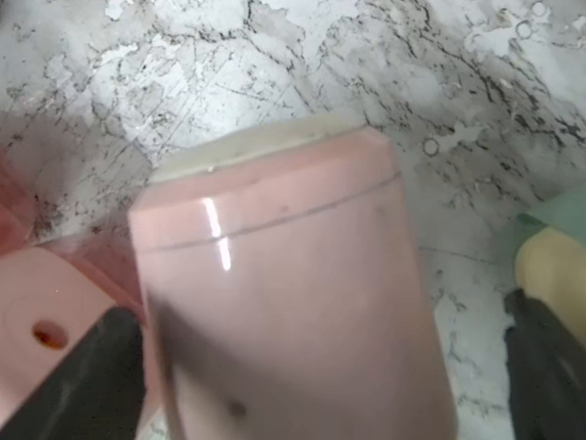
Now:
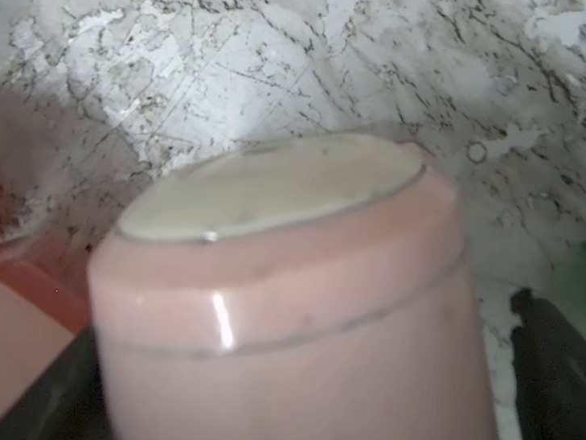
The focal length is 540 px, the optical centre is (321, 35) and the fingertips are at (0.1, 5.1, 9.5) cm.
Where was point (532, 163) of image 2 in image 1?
[476, 154]
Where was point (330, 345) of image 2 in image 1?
[300, 224]
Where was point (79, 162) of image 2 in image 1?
[102, 172]
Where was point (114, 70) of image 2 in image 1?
[131, 93]
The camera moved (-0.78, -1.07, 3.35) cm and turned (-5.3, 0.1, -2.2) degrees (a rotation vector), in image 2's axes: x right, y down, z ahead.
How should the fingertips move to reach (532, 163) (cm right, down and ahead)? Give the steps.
Match in image 1: (476, 154)
Lens distortion: small
Corrected for the turn = (476, 154) rotated by (5.3, -0.1, 2.2) degrees = (469, 108)
Disparity in x = 469 - 532 = -63 px
Pixels from centre = 469 - 321 = 148 px
Depth = (focal length × move right - pixels from centre × move ahead) / disparity = (540 × (-0.78) - 148 × 3.35) / (-63) = (-421.2 - 495.8) / (-63) = -917 / (-63) = 14.6 cm
Right of the camera ≈ 5.7 cm
Down from the camera ≈ 3.2 cm
Offset = (right, down, depth) - fingertips = (5.7, 3.2, 14.6) - (0.1, 5.1, 9.5) = (5.6, -1.9, 5.1) cm
Would closing now pinch that exact spot? no
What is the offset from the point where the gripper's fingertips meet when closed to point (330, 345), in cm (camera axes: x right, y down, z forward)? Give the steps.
Match in image 1: (300, 224)
Lens distortion: small
Corrected for the turn = (300, 224) rotated by (5.3, -0.1, 2.2) degrees = (294, 169)
Disparity in y = 169 - 345 = -176 px
Pixels from centre = 169 - 35 = 134 px
Depth = (focal length × move down - pixels from centre × move ahead) / disparity = (540 × (-1.07) - 134 × 3.35) / (-176) = (-577.8 - 448.9) / (-176) = -1026.7 / (-176) = 5.8 cm
Right of the camera ≈ 0.1 cm
Down from the camera ≈ 3.1 cm
Offset = (right, down, depth) - fingertips = (0.1, 3.1, 5.8) - (0.1, 5.1, 9.5) = (0.0, -2.0, -3.7) cm
Would closing now pinch that exact spot? no
